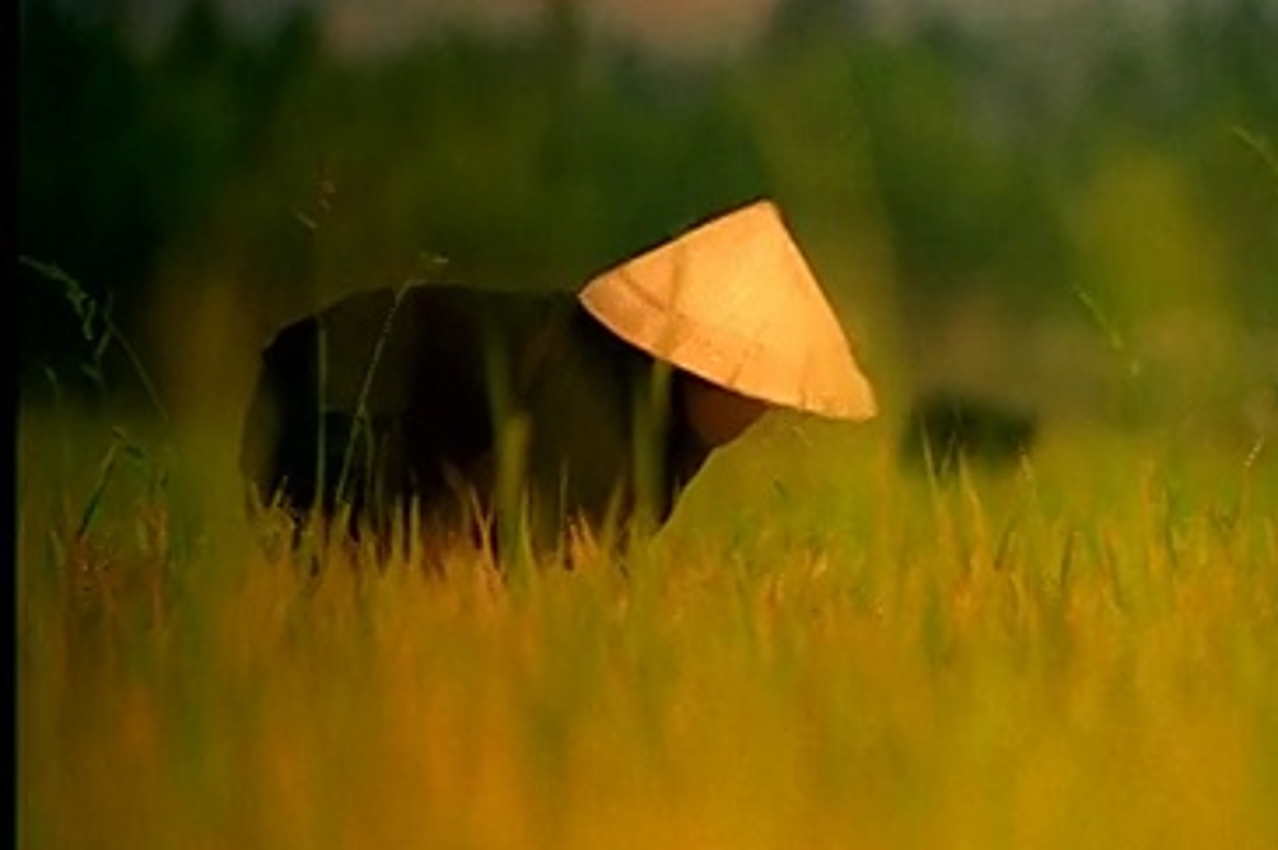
* **range to the point at (x=327, y=159):** 4.5 meters
* **the conical straw hat at (x=737, y=316) → the person wearing conical hat at (x=544, y=390) length:** 0.3 meters
* **sensor-to-person wearing conical hat at (x=544, y=390) distance:** 4.4 meters
* **the point at (x=698, y=456)–the point at (x=327, y=159) distance:** 0.7 meters
